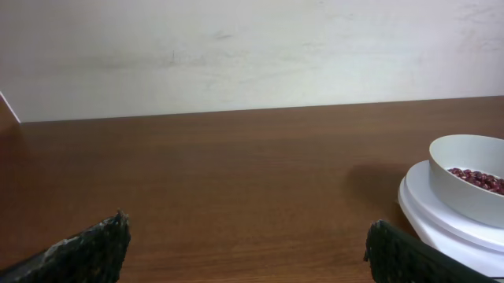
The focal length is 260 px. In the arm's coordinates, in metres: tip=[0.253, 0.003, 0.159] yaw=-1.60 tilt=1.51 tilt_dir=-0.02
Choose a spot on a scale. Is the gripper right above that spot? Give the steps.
Scale: at (441, 224)
Going straight down, the gripper lands: below the picture
Gap right in the picture ~ 0.189 m
Gap up in the picture ~ 0.123 m
Picture right, in the arm's axes = (cos(yaw), sin(yaw)) = (cos(-1.60), sin(-1.60)) = (-0.029, -1.000)
Picture up, in the arm's axes = (-sin(yaw), cos(yaw)) = (1.000, -0.029)
Move = gap right * picture right + gap up * picture up = 0.189 * (-0.029, -1.000) + 0.123 * (1.000, -0.029) = (0.118, -0.193) m
New position = tip + move = (0.253, 0.003) + (0.118, -0.193) = (0.371, -0.190) m
Length of the move = sqrt(0.118**2 + (-0.193)**2) = 0.226 m
Lined up (within 0.02 m)? 0.226 >= 0.02, so no
